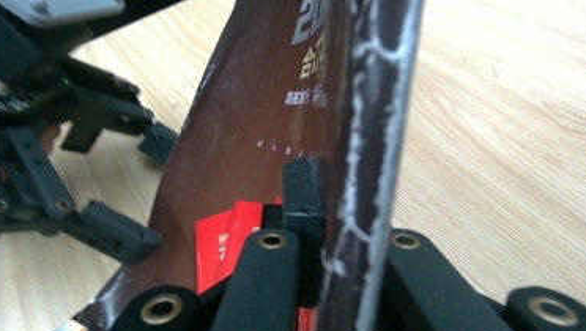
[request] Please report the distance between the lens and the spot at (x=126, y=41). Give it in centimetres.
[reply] 36.2 centimetres.
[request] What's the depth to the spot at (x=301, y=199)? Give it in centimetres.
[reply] 8.5 centimetres.
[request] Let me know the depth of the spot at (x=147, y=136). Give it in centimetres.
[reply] 22.6 centimetres.
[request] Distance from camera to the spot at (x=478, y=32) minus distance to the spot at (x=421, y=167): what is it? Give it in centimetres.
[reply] 7.9 centimetres.
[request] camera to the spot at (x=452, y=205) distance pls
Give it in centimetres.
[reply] 20.7 centimetres.
